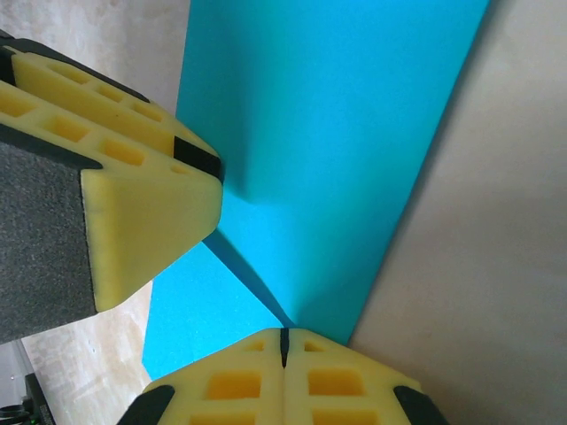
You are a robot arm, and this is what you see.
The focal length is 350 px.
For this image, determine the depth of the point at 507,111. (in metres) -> The depth is 0.058 metres.
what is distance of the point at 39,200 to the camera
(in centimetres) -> Approximately 6.4 centimetres.
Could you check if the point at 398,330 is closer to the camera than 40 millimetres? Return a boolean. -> False
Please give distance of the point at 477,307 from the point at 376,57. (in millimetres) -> Around 54 millimetres.
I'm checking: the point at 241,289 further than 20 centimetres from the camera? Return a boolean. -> False
